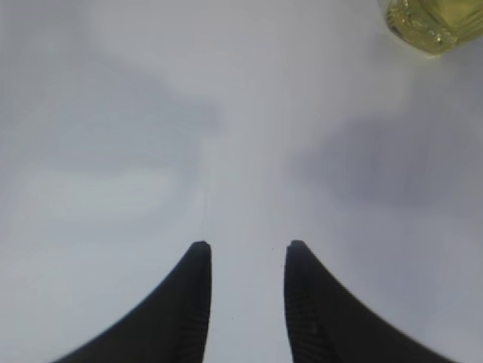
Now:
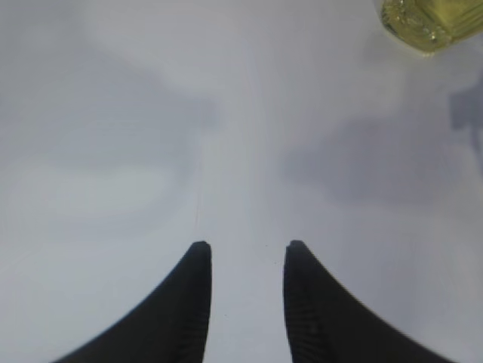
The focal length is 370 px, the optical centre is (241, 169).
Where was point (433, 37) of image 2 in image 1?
[439, 39]
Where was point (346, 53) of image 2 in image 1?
[351, 56]
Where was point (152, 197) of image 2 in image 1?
[159, 200]
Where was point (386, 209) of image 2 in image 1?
[392, 212]
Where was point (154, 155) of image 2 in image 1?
[161, 159]
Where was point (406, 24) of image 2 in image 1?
[411, 26]
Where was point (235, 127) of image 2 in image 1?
[241, 131]
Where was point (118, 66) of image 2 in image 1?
[125, 71]
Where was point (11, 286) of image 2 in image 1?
[21, 290]
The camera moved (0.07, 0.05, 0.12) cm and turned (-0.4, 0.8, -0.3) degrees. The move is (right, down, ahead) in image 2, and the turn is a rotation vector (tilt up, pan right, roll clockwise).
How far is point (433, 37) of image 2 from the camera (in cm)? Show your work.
Match in image 1: (439, 39)
Lens distortion: small
Corrected for the turn = (439, 39) rotated by (0.4, -0.8, 0.3) degrees = (434, 38)
Disparity in x = 434 - 433 = 1 px, too small to triangulate
Depth by eye ~ 28.0 cm
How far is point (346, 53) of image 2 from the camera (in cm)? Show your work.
Match in image 1: (351, 56)
Lens distortion: small
Corrected for the turn = (351, 56) rotated by (0.4, -0.8, 0.3) degrees = (346, 54)
Disparity in y = 54 - 53 = 1 px, too small to triangulate
Depth by eye ~ 28.1 cm
